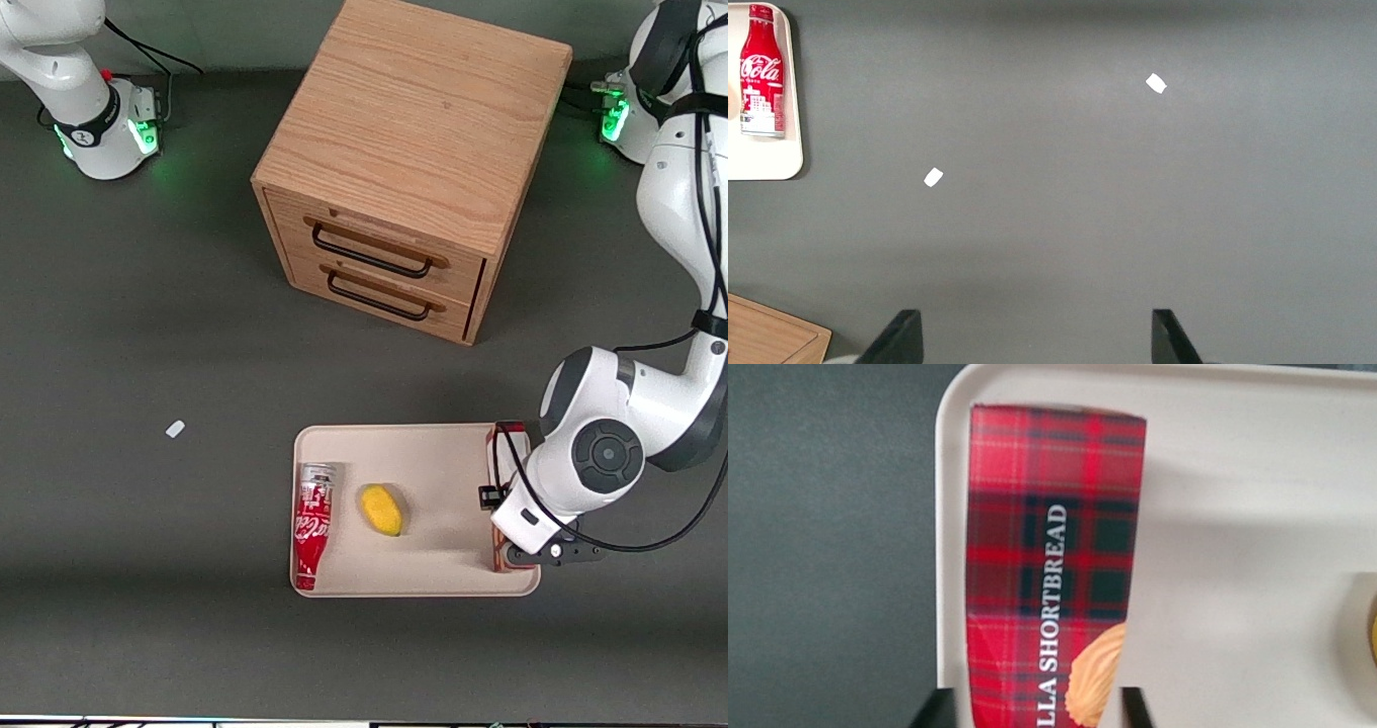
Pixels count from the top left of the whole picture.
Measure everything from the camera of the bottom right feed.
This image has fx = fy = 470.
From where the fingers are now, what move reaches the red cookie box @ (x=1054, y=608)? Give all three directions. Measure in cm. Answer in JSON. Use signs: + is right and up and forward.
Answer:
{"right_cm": 0.9, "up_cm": 4.8, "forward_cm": -4.5}
